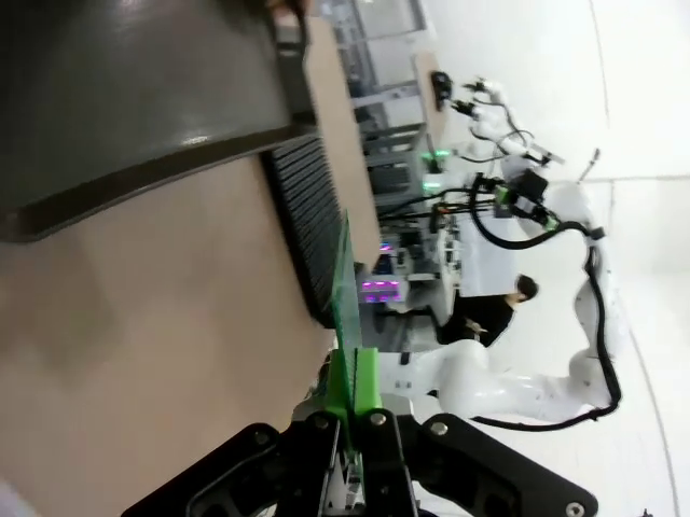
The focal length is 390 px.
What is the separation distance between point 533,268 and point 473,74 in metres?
2.460

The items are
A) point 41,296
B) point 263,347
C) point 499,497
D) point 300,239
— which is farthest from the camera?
point 300,239

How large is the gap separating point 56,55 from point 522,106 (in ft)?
13.986

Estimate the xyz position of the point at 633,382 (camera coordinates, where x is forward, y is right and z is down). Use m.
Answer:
(2.816, 2.678, 1.107)

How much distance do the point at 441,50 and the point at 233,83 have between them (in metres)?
3.911

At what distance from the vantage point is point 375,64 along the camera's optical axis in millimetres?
3577

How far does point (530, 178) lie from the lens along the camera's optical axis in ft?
2.182

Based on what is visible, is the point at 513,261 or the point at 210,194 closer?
the point at 210,194

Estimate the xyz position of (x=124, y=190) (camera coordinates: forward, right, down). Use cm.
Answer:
(30.2, -19.4, -6.5)

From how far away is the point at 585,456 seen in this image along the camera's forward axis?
2463mm

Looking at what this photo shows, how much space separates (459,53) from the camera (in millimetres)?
3558

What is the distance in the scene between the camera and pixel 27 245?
22.3cm

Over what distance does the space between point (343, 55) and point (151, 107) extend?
3.574m

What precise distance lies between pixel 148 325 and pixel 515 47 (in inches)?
165.75

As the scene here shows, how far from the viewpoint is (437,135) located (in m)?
2.342

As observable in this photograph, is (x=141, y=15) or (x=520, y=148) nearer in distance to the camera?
(x=141, y=15)

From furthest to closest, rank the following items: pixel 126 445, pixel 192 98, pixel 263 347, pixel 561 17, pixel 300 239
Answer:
pixel 561 17
pixel 300 239
pixel 263 347
pixel 192 98
pixel 126 445

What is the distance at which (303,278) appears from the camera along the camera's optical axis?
1.989 ft

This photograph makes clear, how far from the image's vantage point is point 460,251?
2.576m

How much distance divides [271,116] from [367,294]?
2560mm

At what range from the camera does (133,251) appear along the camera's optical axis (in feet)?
1.065

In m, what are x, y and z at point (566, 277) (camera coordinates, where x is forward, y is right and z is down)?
(4.456, 2.830, 0.171)

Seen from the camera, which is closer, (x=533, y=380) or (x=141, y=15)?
(x=141, y=15)
